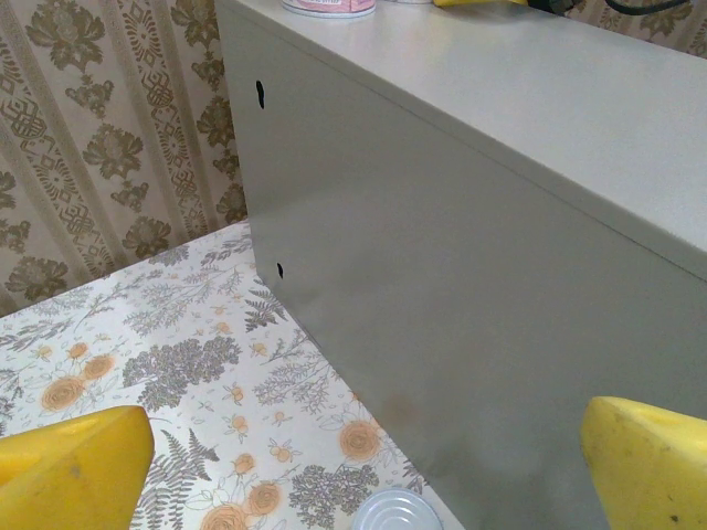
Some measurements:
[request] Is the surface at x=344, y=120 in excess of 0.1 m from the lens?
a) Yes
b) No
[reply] a) Yes
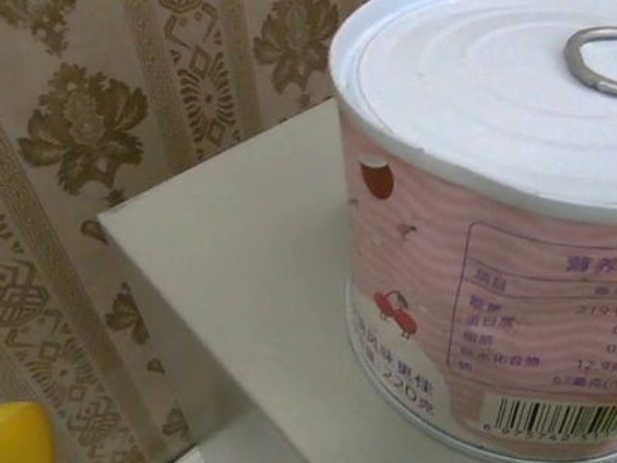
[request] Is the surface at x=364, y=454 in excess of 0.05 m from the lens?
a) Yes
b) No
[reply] a) Yes
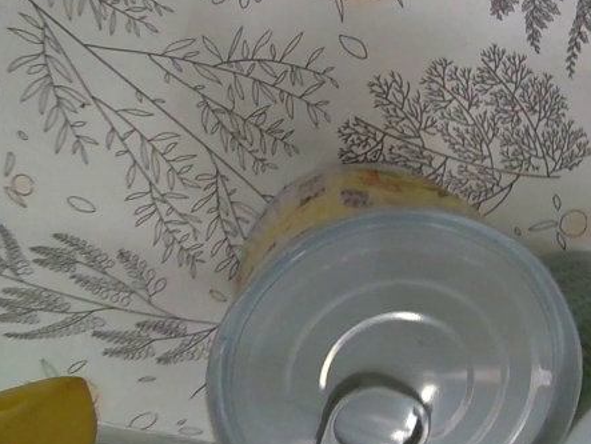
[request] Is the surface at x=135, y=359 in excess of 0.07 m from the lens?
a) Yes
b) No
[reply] a) Yes
